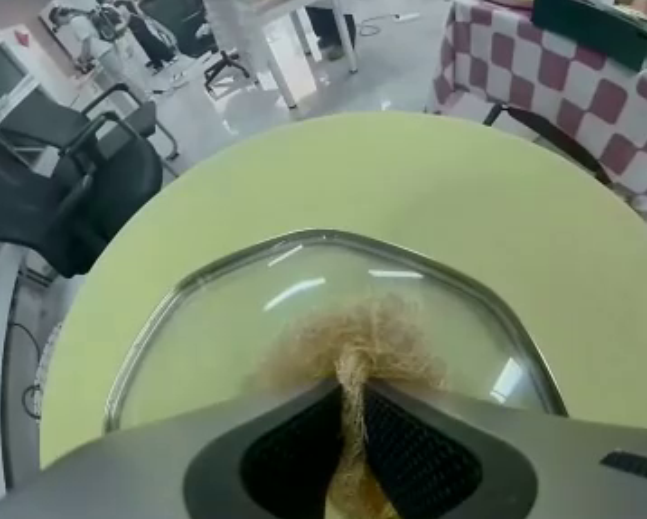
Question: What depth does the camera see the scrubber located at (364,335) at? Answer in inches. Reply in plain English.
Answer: The distance between the lens and the scrubber located at (364,335) is 4.3in.

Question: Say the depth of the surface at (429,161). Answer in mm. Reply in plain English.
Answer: Along the camera's viewing axis, the surface at (429,161) is 199mm out.

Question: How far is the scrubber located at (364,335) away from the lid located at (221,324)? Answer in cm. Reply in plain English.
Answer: A straight line from the scrubber located at (364,335) to the lid located at (221,324) would be 12.0cm long.

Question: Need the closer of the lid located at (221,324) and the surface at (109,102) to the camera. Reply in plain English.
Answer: Between the lid located at (221,324) and the surface at (109,102), the one closer to the camera is the lid located at (221,324).

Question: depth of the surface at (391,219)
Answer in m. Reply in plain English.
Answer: From the lens, the surface at (391,219) is about 0.186m away.

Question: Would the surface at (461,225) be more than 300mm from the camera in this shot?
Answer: no

